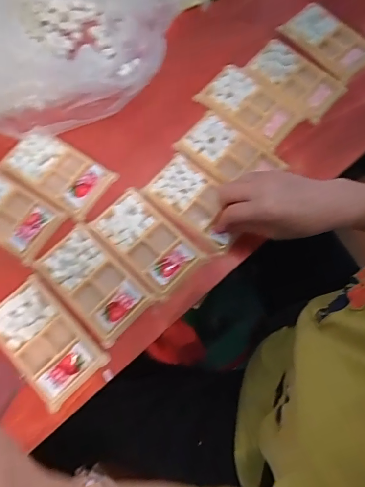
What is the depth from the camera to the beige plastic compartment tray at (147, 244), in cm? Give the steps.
Opposite edges: (109, 206), (181, 279)
True size across the line of sight ≈ 12.6 cm
Size in the image = √((181 − 109)² + (279 − 206)²) = 103 px
Focal length ≈ 390 px
Depth = focal length × true size / size in the image = 390 × 12.6 / 103 = 47.7 cm
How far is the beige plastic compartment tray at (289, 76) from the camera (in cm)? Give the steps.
Opposite edges: (258, 52), (330, 107)
True size across the line of sight ≈ 13.2 cm
Size in the image = √((330 − 258)² + (107 − 52)²) = 91 px
Depth = focal length × true size / size in the image = 390 × 13.2 / 91 = 56.6 cm
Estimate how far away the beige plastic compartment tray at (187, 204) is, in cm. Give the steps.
Opposite edges: (158, 172), (233, 240)
True size across the line of sight ≈ 13.0 cm
Size in the image = √((233 − 158)² + (240 − 172)²) = 101 px
Depth = focal length × true size / size in the image = 390 × 13.0 / 101 = 50.2 cm
